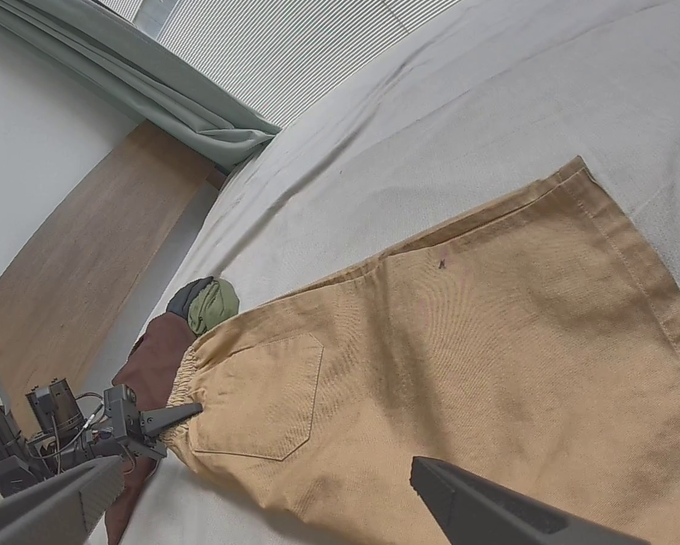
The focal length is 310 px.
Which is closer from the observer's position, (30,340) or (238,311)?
(238,311)

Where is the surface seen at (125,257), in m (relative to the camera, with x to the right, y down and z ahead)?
(-0.719, -0.067, 0.898)

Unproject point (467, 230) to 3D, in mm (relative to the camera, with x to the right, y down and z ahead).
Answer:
(106, -35, 259)

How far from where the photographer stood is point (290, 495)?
0.178 m

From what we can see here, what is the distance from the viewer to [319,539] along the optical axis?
0.583 feet

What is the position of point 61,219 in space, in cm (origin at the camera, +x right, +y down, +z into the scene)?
(-89.5, -20.4, 76.0)

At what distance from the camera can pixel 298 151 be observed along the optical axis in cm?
81.4

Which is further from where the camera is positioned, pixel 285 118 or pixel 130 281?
pixel 285 118

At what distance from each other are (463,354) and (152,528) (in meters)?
0.429

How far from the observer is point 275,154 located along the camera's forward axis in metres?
0.988

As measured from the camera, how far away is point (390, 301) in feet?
0.846

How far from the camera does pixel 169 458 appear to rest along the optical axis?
1.164 ft

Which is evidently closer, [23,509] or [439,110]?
[23,509]

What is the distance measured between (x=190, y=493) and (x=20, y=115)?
143.8cm

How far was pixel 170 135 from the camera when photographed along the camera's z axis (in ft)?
3.942

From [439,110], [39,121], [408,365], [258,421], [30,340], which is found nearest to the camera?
[408,365]

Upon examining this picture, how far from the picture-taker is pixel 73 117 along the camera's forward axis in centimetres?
91.1

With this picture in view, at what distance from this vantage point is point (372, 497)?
153 mm

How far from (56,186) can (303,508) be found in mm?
1251

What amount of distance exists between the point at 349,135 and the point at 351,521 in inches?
24.13

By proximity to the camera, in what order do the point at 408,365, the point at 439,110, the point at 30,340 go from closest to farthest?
the point at 408,365, the point at 439,110, the point at 30,340

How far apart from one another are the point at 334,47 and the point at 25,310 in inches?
52.41

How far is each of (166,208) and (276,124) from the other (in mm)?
573
